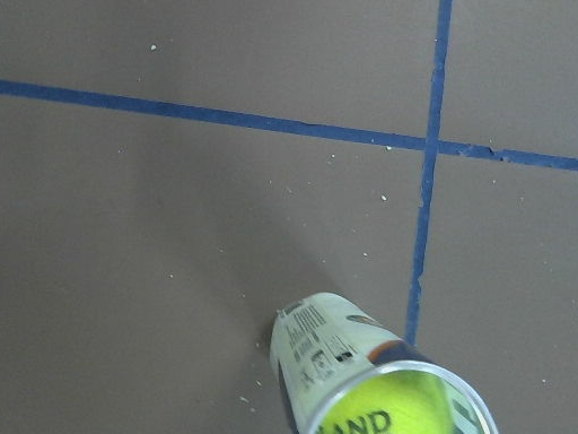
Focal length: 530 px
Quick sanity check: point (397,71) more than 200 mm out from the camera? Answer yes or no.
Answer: Yes.
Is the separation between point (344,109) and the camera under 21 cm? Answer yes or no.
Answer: No.
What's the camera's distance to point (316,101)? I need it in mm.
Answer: 395
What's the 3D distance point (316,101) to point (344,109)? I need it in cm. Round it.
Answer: 2
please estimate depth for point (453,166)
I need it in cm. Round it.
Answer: 40
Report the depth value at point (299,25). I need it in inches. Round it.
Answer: 15
